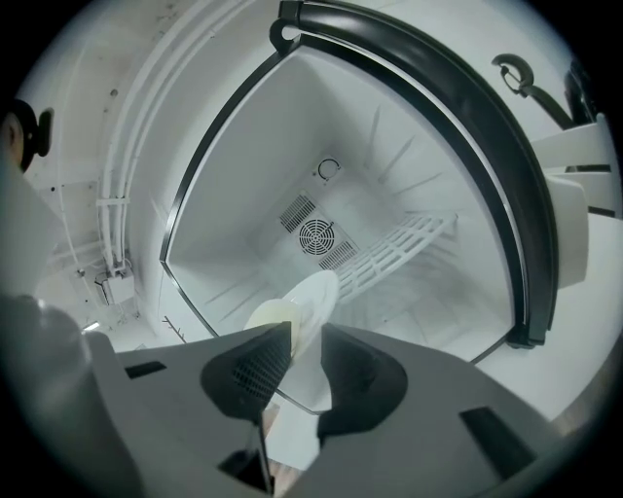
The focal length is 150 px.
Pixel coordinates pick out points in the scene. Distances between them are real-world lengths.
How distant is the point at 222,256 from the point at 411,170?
377mm

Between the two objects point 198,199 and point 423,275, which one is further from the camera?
point 423,275

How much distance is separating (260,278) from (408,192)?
1.168 feet

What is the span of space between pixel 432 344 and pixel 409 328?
0.206ft

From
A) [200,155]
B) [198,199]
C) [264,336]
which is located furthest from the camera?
[198,199]

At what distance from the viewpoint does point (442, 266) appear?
0.24 metres

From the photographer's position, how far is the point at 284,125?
0.17 meters

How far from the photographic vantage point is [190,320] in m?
1.35

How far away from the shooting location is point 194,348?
0.173 feet

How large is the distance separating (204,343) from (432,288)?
0.37 meters

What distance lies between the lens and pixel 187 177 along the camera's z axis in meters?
0.14

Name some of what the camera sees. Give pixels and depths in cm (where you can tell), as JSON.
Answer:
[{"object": "round fan grille", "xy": [318, 234], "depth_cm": 32.4}, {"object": "wire shelf", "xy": [399, 248]}]

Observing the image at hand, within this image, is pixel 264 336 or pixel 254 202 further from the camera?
pixel 254 202

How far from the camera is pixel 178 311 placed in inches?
55.78

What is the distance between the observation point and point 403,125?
0.297ft

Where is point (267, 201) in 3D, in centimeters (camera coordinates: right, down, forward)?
(-9.3, -11.0, 31.5)

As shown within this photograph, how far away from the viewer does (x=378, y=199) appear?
0.910 ft

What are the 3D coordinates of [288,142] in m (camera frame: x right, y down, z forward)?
(-0.031, -0.170, 0.199)
